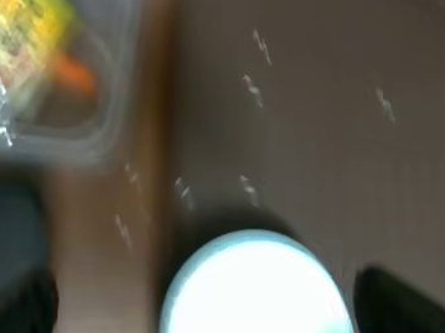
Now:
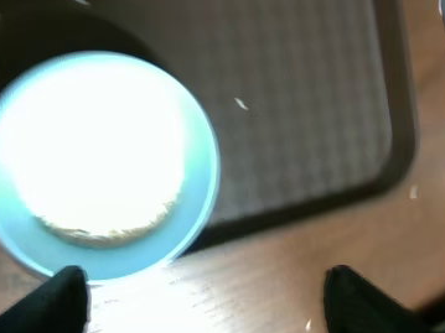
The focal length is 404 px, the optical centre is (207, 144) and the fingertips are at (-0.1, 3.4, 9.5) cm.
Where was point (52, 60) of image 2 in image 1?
[219, 235]
